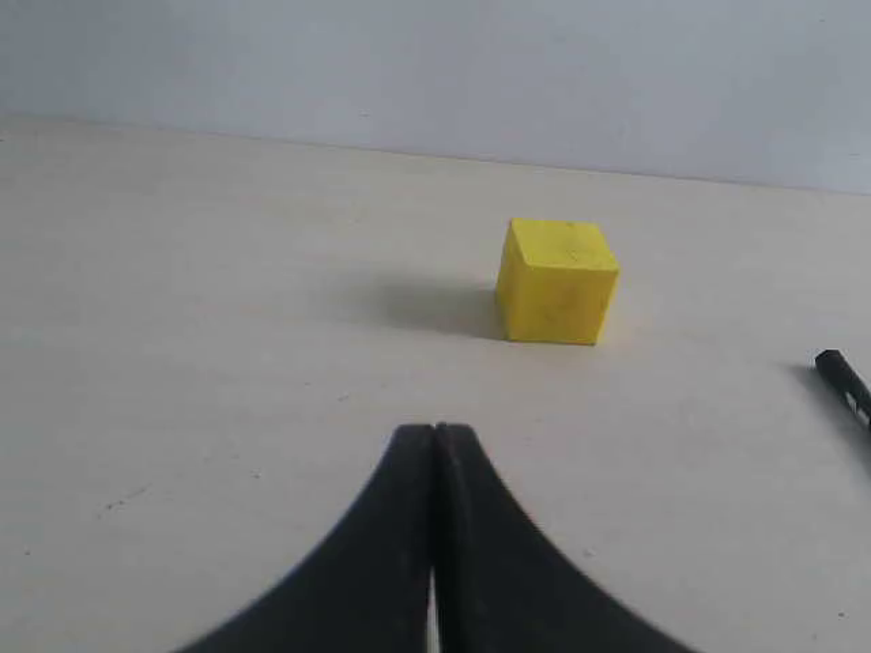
the yellow cube at [557, 282] lateral offset: Right by 7.3 cm
gripper advance to level with the yellow cube at [557, 282]: 27.7 cm
